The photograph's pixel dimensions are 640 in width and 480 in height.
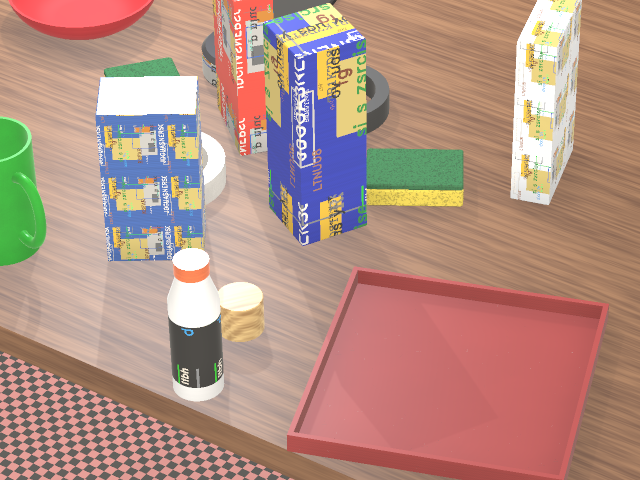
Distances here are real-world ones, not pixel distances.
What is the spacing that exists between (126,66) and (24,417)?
992mm

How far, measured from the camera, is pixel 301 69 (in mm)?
2063

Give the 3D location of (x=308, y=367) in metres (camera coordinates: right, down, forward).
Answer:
(-0.010, 0.109, 2.045)

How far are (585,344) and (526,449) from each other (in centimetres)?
14.6

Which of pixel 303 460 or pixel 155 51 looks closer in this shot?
pixel 303 460

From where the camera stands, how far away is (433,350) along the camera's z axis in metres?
2.055

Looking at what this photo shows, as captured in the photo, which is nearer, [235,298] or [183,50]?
[235,298]

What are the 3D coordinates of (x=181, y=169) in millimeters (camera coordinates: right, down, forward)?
(-122, -62, 2104)

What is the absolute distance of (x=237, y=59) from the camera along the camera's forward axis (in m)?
2.226

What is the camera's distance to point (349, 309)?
2101 millimetres

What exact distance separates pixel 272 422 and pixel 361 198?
0.920ft

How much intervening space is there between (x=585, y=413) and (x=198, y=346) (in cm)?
32.8

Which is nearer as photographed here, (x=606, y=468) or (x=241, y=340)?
(x=606, y=468)

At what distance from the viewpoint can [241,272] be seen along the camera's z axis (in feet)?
7.055

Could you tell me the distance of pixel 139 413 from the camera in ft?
10.661

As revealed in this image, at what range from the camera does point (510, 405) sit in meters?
1.997

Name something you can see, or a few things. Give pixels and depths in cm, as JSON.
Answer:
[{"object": "tray", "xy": [451, 379], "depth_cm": 202.5}, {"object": "box", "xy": [316, 123], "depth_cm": 210.5}]

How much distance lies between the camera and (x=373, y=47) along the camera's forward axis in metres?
2.443
